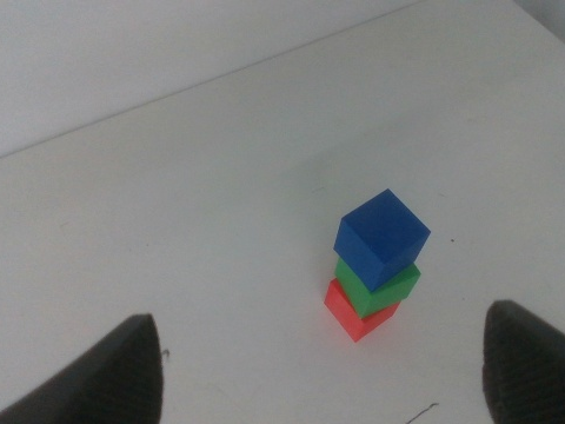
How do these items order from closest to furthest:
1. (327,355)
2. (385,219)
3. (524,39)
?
(385,219) → (327,355) → (524,39)

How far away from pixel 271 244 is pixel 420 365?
0.20 meters

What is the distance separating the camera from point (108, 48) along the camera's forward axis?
1.871 feet

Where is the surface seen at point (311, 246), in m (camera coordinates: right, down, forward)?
(0.031, 0.038, 0.579)

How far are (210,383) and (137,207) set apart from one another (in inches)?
8.62

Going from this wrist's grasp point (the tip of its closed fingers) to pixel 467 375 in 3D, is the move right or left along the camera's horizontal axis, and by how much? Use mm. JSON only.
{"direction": "right", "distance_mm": 163}

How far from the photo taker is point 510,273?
554 millimetres

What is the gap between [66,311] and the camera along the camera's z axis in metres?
0.52

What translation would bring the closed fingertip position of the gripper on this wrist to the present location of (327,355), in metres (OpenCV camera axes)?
(0.033, 0.104, 0.383)

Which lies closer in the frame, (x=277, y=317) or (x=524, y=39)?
(x=277, y=317)

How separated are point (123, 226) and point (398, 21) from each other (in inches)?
20.31

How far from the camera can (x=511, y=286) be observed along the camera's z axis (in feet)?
1.79

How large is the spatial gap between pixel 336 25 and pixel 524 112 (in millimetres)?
278

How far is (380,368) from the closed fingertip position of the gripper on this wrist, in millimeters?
401

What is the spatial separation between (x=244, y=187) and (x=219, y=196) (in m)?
0.03

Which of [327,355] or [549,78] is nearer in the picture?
[327,355]

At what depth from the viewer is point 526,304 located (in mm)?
533

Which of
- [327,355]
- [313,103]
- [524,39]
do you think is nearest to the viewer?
[327,355]

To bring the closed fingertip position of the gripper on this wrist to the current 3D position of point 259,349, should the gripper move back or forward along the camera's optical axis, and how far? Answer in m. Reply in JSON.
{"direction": "forward", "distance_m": 0.384}

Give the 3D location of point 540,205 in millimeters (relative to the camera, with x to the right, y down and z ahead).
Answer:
(299, -8, 606)

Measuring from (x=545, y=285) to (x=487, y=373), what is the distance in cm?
48.9

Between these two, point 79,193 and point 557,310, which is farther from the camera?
point 79,193

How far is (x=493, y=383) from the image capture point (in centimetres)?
11.2

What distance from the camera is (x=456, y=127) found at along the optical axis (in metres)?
0.68

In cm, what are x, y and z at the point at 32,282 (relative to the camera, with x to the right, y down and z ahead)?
(-24.3, 6.8, 53.3)

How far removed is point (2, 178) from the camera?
1.993 feet

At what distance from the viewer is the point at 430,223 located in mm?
593
